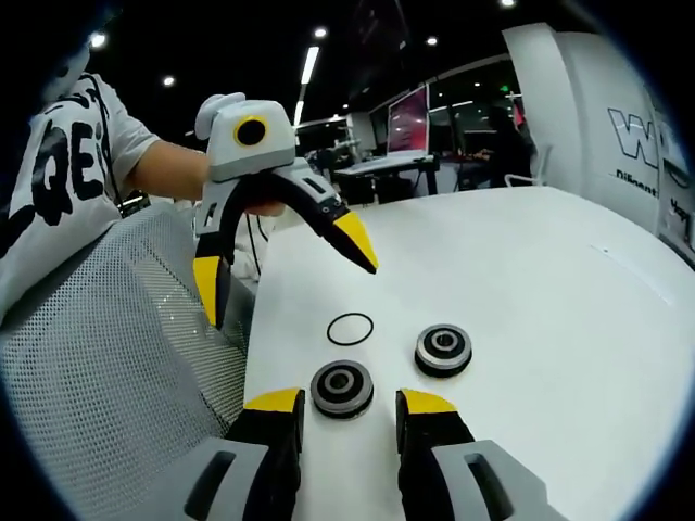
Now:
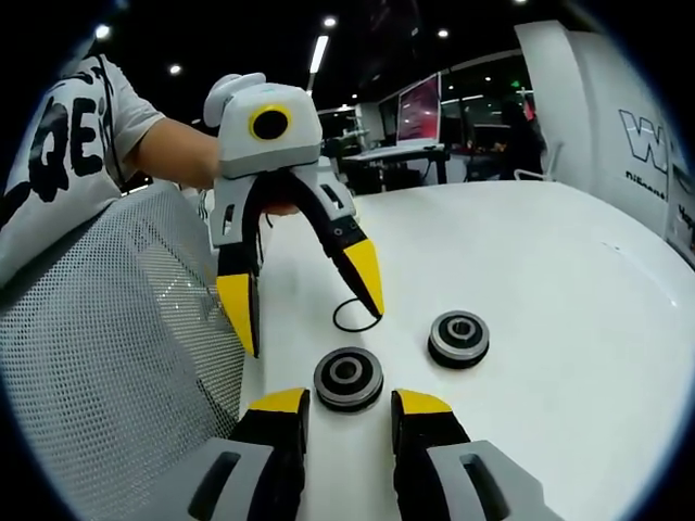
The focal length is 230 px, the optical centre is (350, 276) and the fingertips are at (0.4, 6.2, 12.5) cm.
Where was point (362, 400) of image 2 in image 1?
[355, 407]
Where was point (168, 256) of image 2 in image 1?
[168, 277]
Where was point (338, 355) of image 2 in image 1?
[331, 368]
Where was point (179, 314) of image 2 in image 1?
[177, 326]
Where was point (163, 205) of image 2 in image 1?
[162, 227]
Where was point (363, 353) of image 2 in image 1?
[354, 365]
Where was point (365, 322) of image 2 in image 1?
[356, 336]
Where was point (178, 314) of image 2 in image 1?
[176, 326]
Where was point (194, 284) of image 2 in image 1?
[192, 301]
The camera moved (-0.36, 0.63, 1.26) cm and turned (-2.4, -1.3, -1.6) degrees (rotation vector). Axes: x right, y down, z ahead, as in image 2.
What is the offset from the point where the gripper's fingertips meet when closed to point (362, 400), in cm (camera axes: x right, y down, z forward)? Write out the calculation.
In image 1: (355, 407)
Lens distortion: too large to triangulate
Estimated depth ≈ 11.6 cm
Right of the camera ≈ 0.7 cm
Down from the camera ≈ 7.0 cm
From the fingertips = (right, down, depth) − fingertips = (0.7, 7.0, 11.6) − (0.4, 6.2, 12.5) = (0.3, 0.8, -0.9) cm
Between the fingers? yes
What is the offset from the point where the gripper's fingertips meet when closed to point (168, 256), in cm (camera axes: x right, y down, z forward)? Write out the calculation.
In image 1: (168, 277)
Lens distortion: too large to triangulate
Estimated depth ≈ 16.7 cm
Right of the camera ≈ -17.1 cm
Down from the camera ≈ -1.9 cm
From the fingertips = (right, down, depth) − fingertips = (-17.1, -1.9, 16.7) − (0.4, 6.2, 12.5) = (-17.5, -8.1, 4.2) cm
Between the fingers? no
